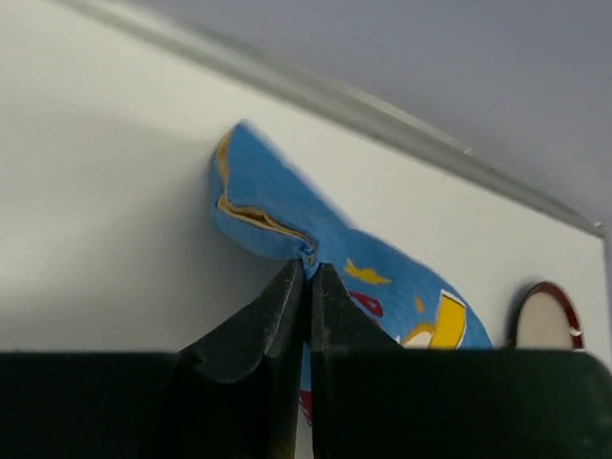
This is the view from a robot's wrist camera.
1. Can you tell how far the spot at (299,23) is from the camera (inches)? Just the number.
17.3
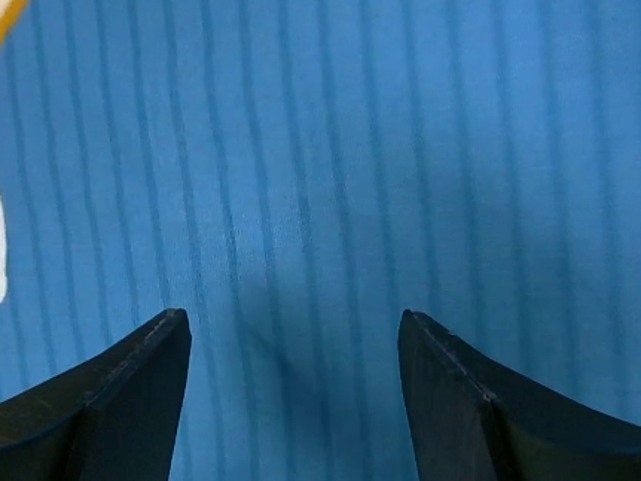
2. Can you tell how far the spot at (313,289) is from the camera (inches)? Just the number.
6.7
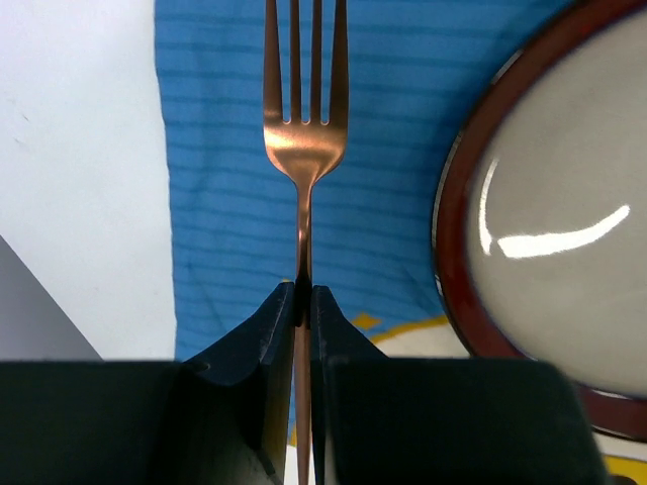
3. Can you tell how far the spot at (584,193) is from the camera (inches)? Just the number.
6.5
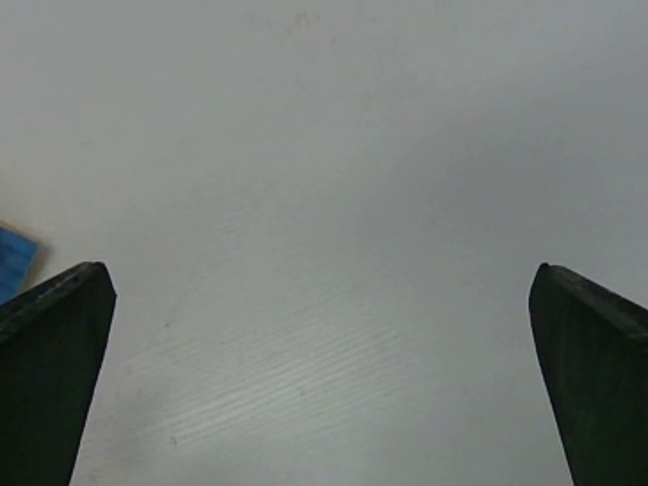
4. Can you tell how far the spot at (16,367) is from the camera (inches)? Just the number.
4.2
